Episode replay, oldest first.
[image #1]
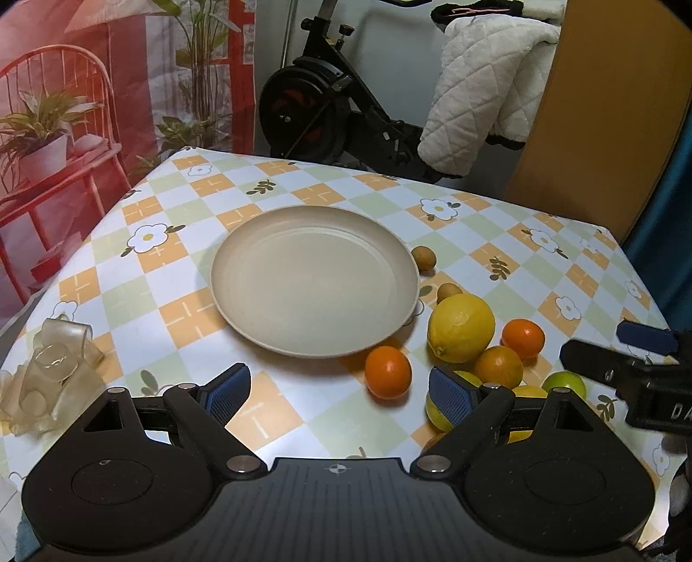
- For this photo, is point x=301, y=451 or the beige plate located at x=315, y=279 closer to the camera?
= point x=301, y=451
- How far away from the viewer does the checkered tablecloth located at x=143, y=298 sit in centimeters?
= 28.1
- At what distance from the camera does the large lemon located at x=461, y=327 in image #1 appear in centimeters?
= 24.1
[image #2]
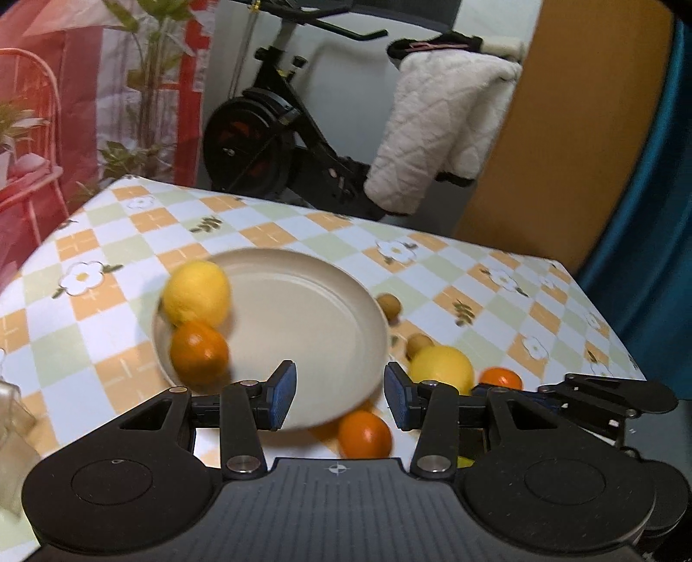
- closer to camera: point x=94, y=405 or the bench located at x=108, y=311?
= point x=94, y=405
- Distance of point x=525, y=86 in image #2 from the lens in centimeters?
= 46.4
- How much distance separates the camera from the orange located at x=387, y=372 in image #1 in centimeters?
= 22.7
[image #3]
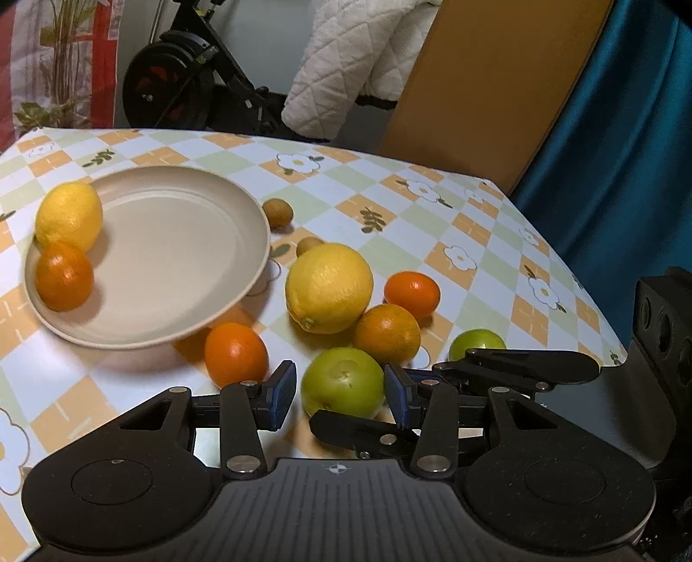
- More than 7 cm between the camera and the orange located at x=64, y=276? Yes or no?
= Yes.
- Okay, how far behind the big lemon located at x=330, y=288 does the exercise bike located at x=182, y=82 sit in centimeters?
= 65.8
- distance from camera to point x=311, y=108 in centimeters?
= 69.7
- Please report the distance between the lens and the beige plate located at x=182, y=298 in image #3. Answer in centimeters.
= 20.0
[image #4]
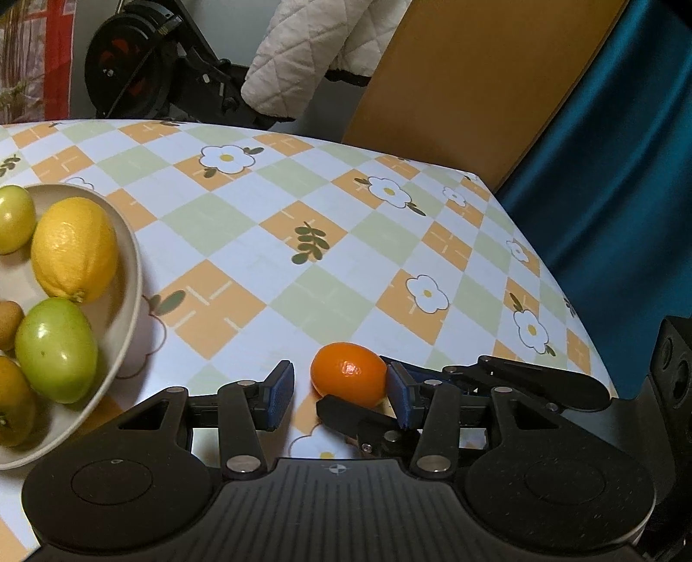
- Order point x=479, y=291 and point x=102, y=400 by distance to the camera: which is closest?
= point x=102, y=400
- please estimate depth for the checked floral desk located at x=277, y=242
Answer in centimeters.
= 24.0
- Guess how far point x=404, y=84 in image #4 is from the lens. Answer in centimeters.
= 45.7
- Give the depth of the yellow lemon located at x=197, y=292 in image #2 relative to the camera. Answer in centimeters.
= 22.3
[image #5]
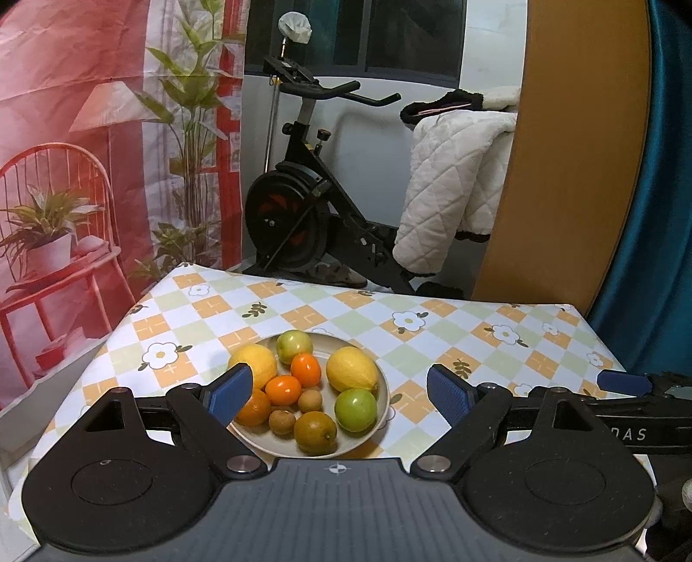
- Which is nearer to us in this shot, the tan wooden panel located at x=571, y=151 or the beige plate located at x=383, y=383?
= beige plate
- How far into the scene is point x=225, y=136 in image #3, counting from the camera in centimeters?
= 38.7
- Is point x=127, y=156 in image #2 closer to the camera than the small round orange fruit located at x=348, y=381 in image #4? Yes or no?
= No.
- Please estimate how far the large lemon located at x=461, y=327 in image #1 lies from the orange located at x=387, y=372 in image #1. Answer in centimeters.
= 6.9
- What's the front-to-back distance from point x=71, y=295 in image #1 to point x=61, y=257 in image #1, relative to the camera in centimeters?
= 36.6
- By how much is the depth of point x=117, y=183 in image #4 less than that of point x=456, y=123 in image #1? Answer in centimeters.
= 48.3
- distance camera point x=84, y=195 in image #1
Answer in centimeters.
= 63.1
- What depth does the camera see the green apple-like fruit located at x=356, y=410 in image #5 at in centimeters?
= 31.6
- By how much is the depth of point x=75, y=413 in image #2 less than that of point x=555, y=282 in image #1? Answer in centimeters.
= 19.6
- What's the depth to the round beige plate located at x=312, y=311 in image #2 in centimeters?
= 29.9
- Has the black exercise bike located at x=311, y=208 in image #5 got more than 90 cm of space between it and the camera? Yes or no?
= Yes.
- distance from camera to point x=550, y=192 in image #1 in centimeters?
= 57.8
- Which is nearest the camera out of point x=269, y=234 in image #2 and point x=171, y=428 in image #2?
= point x=171, y=428 in image #2
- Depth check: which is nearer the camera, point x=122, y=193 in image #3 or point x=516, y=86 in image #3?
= point x=122, y=193 in image #3
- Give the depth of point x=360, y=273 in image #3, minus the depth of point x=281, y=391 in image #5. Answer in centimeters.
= -12.8
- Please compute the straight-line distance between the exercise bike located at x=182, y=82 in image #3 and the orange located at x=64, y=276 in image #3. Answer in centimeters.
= 107.5
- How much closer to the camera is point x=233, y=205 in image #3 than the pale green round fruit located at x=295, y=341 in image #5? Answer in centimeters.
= 13.7
